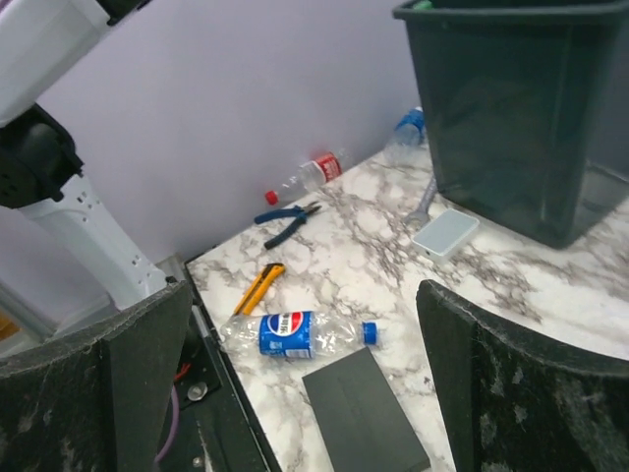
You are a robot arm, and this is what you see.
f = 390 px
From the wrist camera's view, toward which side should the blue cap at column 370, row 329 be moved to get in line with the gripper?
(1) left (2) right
(1)
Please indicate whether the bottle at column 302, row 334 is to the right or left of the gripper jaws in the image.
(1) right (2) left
(2)
